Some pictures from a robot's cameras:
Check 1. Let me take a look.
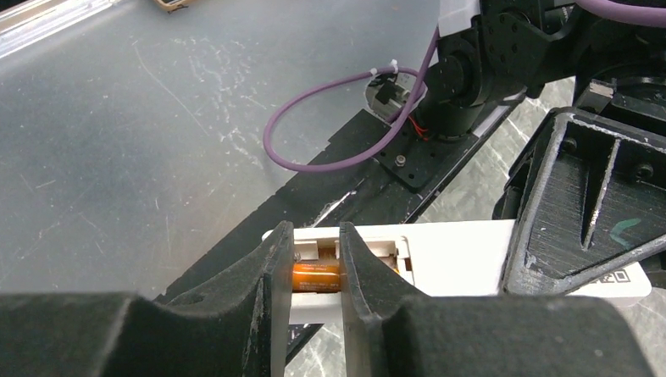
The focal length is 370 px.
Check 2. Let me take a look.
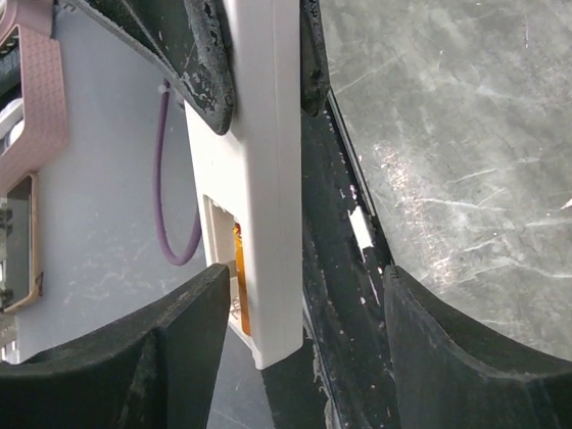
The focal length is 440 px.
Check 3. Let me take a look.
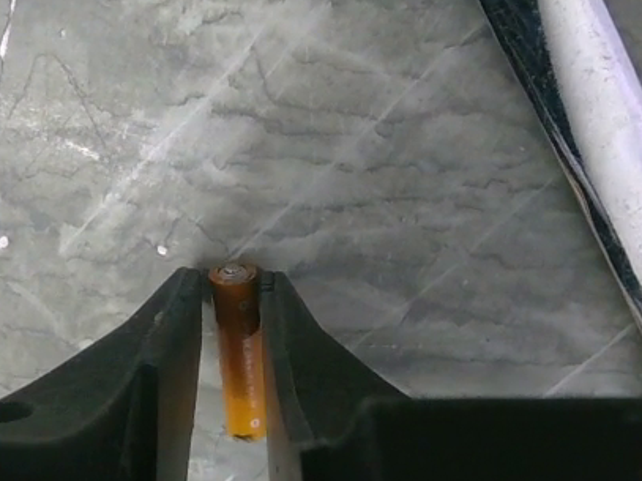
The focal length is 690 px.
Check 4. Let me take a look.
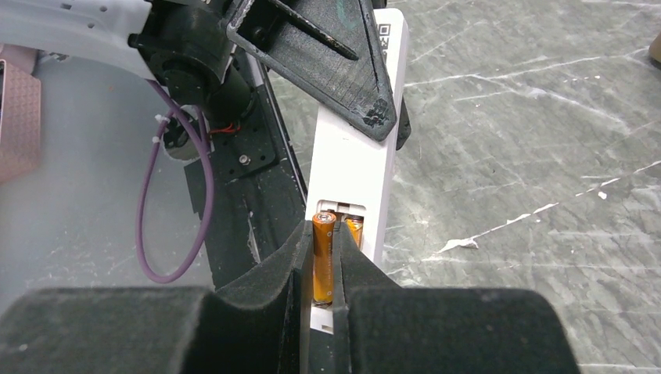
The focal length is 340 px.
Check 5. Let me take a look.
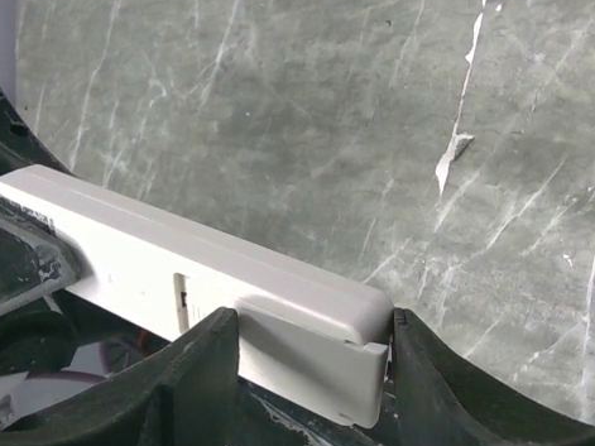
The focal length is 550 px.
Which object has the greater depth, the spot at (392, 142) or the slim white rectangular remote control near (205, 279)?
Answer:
spot at (392, 142)
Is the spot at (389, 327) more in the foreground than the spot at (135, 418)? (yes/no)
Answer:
No.
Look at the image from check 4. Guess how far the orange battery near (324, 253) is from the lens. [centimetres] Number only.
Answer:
10.2
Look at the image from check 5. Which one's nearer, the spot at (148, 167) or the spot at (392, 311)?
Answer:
spot at (392, 311)
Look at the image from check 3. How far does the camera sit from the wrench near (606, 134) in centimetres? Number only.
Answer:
13.2
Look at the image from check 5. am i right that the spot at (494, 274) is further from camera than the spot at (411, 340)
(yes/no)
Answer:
Yes.
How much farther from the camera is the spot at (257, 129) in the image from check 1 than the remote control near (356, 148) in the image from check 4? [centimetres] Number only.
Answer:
27.2
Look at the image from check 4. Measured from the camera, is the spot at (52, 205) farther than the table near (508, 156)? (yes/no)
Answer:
Yes.
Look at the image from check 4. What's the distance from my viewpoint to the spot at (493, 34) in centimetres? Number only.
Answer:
38.2
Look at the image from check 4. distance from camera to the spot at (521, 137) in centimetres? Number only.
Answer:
33.6
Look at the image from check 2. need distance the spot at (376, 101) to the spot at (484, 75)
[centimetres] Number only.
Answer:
7.4
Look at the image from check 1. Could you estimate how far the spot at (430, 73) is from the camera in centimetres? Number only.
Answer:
35.0
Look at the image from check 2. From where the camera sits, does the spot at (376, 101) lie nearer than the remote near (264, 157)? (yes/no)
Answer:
No.
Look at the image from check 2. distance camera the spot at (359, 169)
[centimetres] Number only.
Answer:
30.6
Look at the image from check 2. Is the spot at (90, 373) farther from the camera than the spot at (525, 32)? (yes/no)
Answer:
No.
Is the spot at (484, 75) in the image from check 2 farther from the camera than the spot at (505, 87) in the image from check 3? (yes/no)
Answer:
Yes.
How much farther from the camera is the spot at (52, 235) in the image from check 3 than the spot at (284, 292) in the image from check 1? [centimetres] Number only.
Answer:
4.0
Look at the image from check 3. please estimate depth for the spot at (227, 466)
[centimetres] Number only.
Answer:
17.6
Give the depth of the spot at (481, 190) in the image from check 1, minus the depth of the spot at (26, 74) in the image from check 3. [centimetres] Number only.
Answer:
27.7
